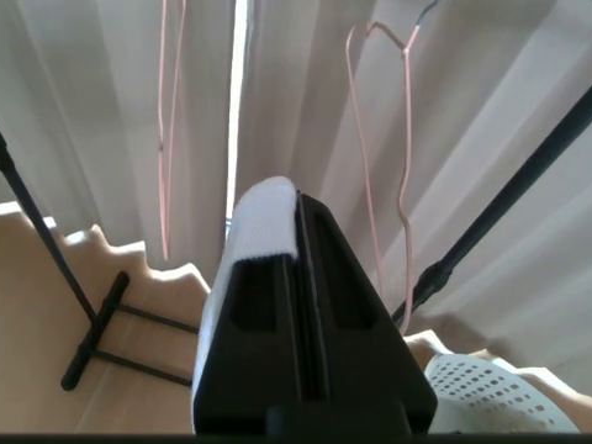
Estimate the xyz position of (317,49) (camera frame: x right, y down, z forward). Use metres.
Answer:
(0.035, -0.282, 0.667)

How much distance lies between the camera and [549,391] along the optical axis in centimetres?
141.3

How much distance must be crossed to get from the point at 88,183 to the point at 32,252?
49.6cm

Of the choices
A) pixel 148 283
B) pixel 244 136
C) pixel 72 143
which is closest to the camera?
pixel 244 136

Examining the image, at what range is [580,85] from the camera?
2.032ft

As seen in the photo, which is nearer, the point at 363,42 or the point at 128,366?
the point at 363,42

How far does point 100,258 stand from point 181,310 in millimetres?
365

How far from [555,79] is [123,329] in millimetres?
1279

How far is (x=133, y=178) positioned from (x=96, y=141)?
0.127 metres

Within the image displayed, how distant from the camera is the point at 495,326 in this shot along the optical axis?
3.969 ft

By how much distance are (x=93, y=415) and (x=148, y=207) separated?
632mm

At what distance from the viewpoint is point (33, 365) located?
1.171m

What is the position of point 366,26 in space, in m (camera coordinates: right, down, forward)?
(0.102, -0.284, 0.595)

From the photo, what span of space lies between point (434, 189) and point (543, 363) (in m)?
0.904

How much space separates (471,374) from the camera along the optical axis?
1140 mm

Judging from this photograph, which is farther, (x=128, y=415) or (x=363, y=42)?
(x=128, y=415)

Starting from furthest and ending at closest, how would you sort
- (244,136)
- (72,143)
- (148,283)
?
(148,283) → (72,143) → (244,136)

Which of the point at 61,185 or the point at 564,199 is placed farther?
the point at 61,185

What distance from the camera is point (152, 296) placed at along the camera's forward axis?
136.3cm

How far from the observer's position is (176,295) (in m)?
1.383

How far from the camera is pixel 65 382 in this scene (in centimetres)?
114.1

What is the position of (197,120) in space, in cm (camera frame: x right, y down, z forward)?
(-20.7, -21.6, 84.4)

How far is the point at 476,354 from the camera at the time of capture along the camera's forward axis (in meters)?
1.373
